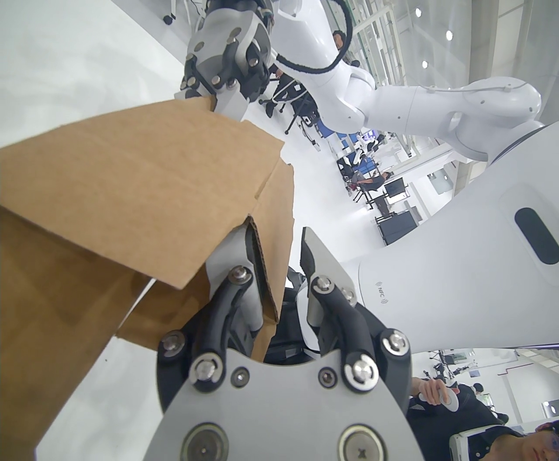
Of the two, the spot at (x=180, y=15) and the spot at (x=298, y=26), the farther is the spot at (x=180, y=15).
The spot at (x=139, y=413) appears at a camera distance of 0.18 meters.
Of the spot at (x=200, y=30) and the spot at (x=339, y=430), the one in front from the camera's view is the spot at (x=339, y=430).
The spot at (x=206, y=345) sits 0.06 meters from the camera.
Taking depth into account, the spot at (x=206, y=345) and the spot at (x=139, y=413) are 0.21 meters apart.
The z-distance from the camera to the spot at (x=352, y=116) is 0.38 meters.
